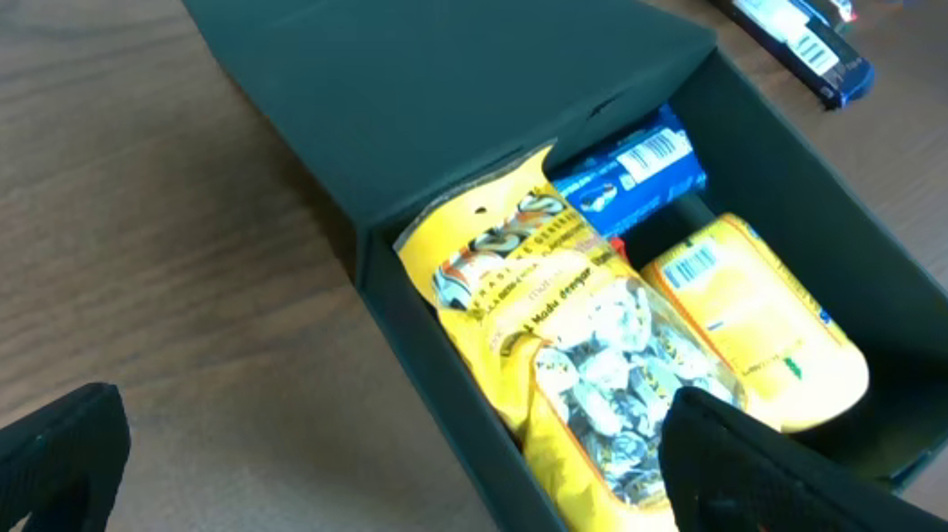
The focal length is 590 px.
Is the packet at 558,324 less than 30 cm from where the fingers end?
Yes
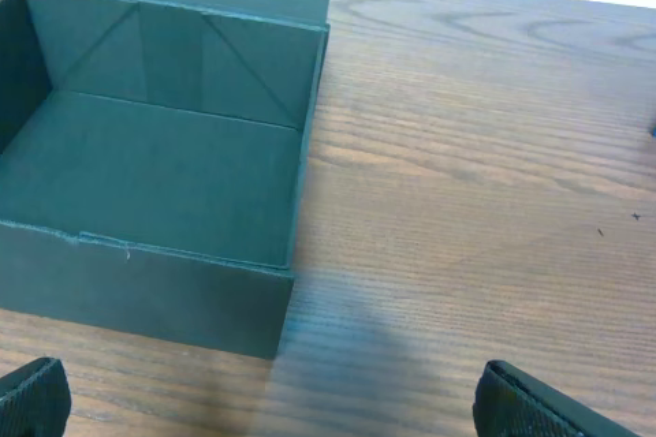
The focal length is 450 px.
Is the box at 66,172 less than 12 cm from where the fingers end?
No
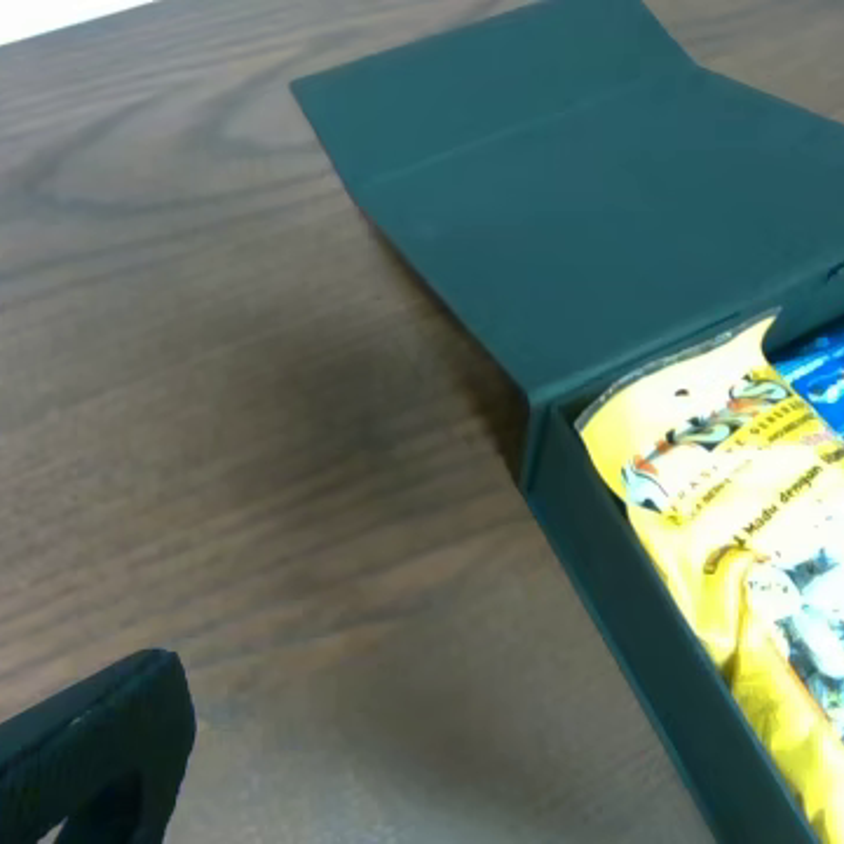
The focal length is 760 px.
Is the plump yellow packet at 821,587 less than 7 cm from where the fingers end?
No
